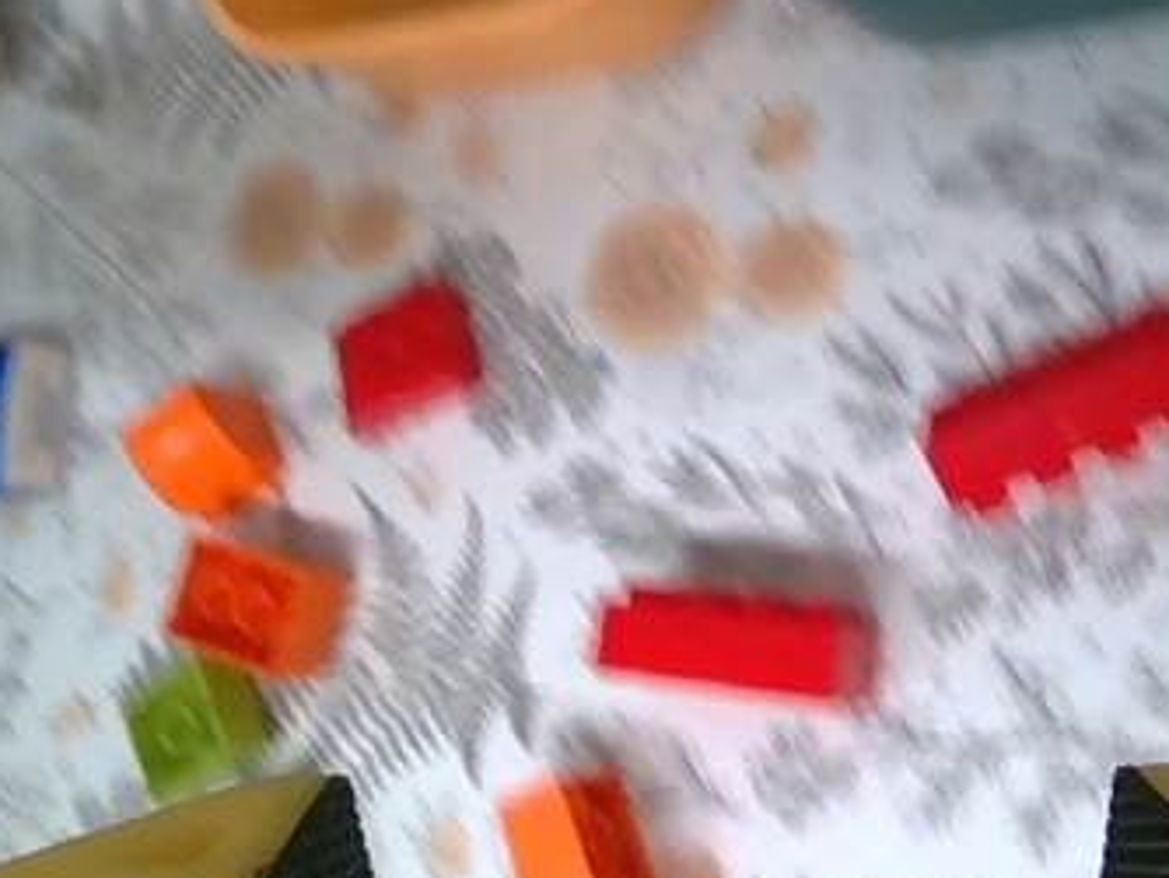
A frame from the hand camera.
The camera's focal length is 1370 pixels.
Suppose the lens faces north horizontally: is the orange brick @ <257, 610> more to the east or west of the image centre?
west

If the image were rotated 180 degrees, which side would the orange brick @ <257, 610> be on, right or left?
right

